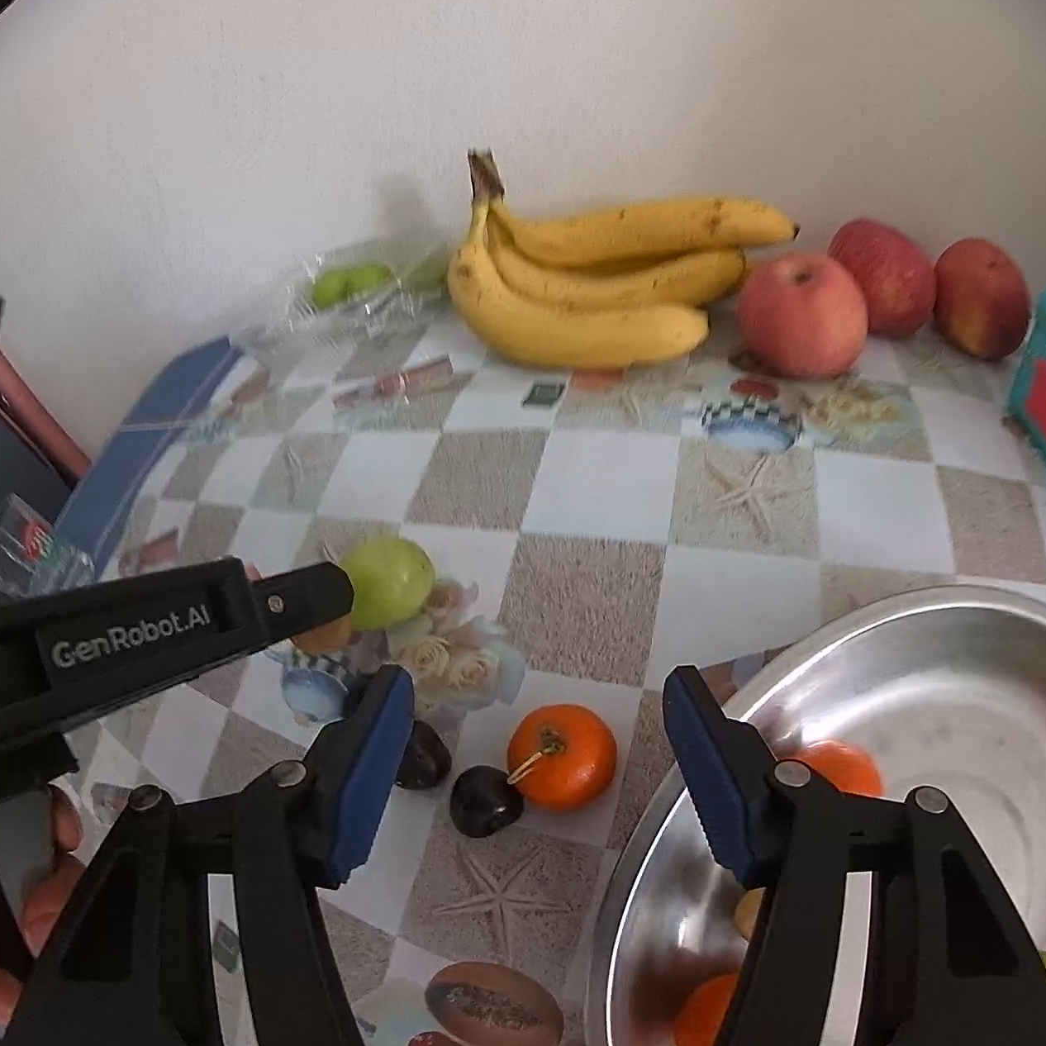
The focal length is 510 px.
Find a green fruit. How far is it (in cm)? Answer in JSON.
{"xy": [392, 575], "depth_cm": 20.3}
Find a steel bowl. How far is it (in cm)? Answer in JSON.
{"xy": [919, 661], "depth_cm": 14.1}
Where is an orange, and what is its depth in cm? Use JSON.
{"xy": [570, 772], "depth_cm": 14.6}
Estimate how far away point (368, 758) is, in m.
0.082
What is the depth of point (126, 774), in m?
0.218
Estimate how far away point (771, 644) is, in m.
0.176
